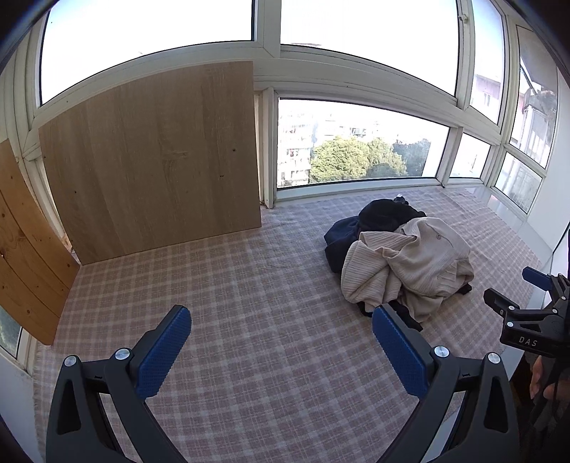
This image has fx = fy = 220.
Which is the more distant of point 196,116 and point 331,233?
point 331,233
Range to point 150,98? Roughly is fine. Write numbers in words.
three hundred ten millimetres
How far away from the viewer does point 396,385 sit? Roughly is fine. Write numbers in words.
two hundred fifty-seven millimetres
Which is closest to the camera between point 368,391 and point 100,250?
point 368,391
What distance separates point 305,373 from the camera? Roughly is fine. Write numbers in words.
two hundred eighty-nine millimetres
